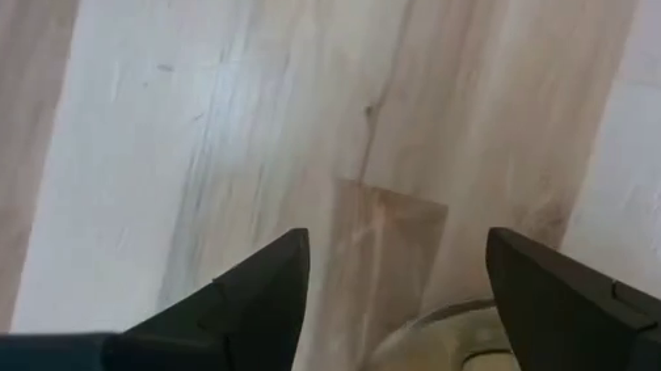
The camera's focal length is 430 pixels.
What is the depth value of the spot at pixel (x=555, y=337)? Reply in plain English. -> I'd say 7 centimetres.
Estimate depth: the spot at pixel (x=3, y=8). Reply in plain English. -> I'd estimate 14 centimetres.
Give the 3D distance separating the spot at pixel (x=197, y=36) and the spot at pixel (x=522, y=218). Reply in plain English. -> That's roughly 13 centimetres.
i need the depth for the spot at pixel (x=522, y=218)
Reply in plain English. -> Approximately 15 centimetres.
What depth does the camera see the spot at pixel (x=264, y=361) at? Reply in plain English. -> Its depth is about 7 centimetres.
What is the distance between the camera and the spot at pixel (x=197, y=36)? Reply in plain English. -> About 14 centimetres from the camera.
